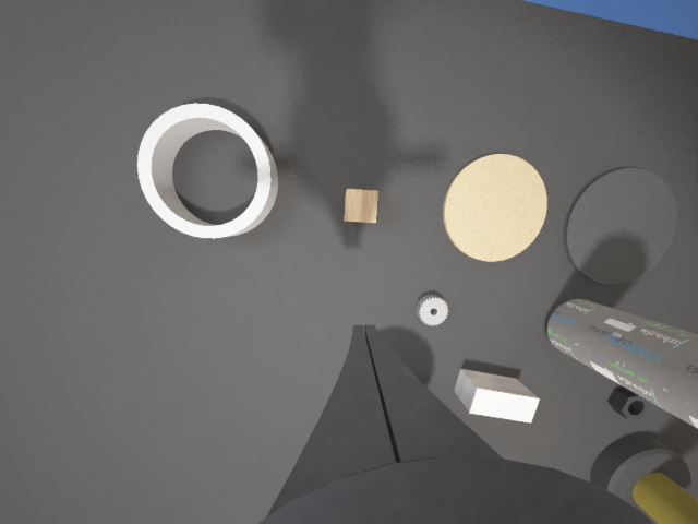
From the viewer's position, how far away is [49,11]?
183mm

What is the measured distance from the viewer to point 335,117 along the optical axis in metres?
0.20

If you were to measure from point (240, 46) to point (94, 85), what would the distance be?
0.379 ft

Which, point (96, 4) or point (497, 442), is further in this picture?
point (497, 442)

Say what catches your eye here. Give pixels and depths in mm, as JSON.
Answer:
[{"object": "coaster", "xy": [495, 207], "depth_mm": 219}, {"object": "can", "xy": [632, 353], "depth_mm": 171}, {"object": "nut", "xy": [623, 401], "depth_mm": 248}, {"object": "gear", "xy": [435, 312], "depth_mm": 227}, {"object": "block", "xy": [361, 205], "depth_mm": 193}]

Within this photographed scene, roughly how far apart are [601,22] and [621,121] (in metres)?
0.08

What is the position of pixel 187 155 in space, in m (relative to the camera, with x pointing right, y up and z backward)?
(-0.131, 0.086, -0.203)

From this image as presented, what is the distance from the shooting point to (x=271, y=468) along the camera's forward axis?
0.827ft

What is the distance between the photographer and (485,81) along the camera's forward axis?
0.676 feet

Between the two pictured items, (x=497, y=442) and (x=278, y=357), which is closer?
(x=278, y=357)

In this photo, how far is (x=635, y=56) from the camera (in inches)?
8.23

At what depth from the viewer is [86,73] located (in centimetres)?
19.1

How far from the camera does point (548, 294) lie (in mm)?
238

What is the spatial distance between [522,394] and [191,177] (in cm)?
33.9

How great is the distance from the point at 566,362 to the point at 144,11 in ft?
1.55

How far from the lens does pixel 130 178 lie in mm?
203

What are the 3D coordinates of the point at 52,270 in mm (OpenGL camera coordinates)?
(-249, -7, -211)
